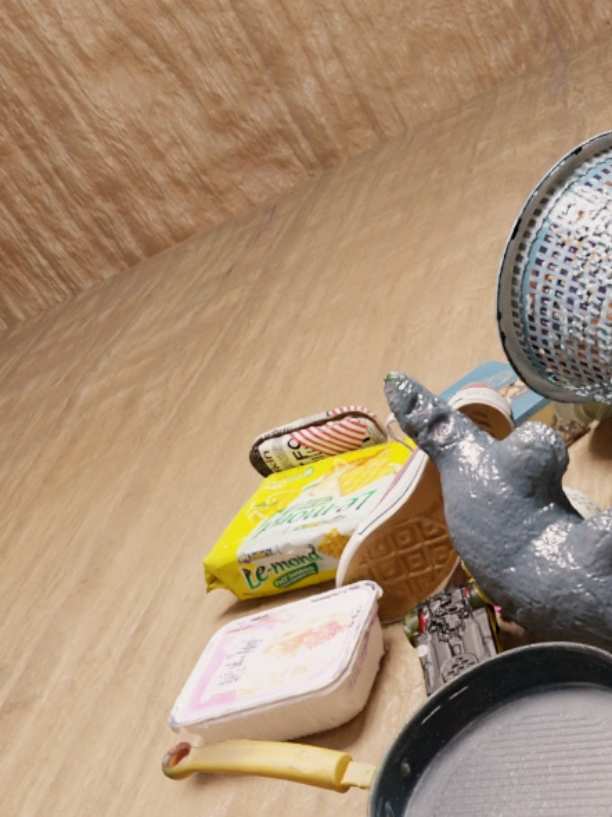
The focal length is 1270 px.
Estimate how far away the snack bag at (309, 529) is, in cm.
125.1
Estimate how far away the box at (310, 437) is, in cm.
133.0
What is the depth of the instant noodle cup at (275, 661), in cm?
104.4
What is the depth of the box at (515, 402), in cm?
128.0
